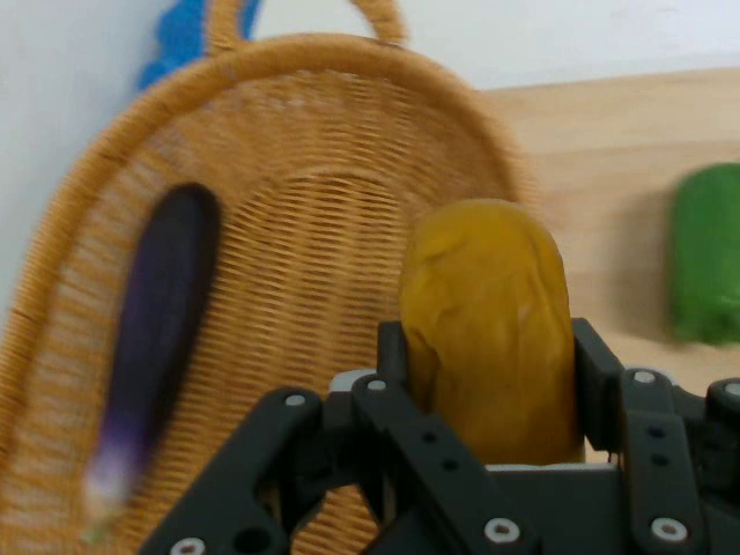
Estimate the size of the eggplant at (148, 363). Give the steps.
Real size ≈ 18.2 cm
Opposite edges: (109, 523), (194, 184)
Size in the image = √((194 − 109)² + (523 − 184)²) = 349 px
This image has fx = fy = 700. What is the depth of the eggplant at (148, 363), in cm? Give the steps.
Distance = focal length × real size / size in the image = 700 × 18.2 / 349 = 36.5 cm
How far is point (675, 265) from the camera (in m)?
0.343
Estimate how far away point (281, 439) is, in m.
0.128
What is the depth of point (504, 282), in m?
0.173
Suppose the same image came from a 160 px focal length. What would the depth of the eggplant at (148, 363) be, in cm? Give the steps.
Distance = focal length × real size / size in the image = 160 × 18.2 / 349 = 8.3 cm
